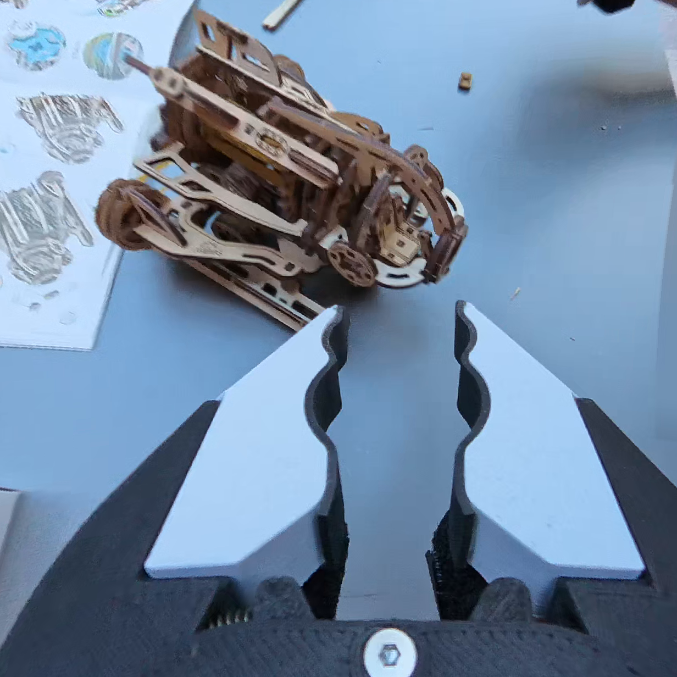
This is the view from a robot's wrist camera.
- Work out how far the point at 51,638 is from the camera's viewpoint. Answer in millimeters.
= 61
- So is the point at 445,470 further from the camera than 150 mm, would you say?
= yes
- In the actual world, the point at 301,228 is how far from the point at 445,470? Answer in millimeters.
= 119
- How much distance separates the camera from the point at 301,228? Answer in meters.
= 0.177
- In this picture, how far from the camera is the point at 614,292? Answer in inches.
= 8.8
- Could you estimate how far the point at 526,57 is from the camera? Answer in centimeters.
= 29.9
